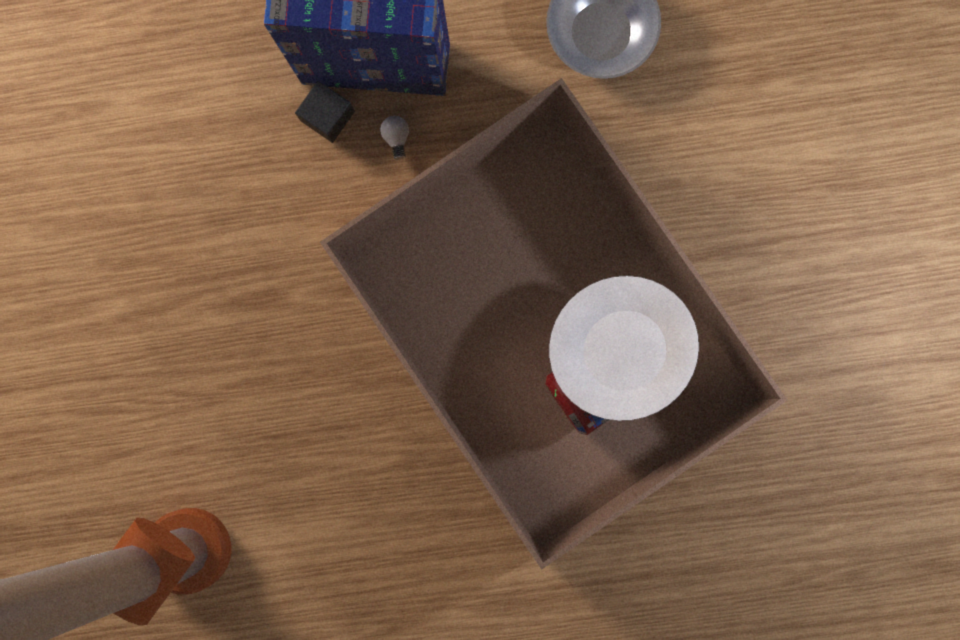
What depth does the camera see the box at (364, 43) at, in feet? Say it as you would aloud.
four feet
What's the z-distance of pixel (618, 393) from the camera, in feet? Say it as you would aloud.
four feet
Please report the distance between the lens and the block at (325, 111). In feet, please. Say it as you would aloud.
four feet
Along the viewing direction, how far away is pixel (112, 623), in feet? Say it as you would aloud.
five feet
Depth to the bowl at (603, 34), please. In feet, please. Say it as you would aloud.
five feet
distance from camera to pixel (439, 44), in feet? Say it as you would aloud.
four feet
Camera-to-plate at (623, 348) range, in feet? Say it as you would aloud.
four feet
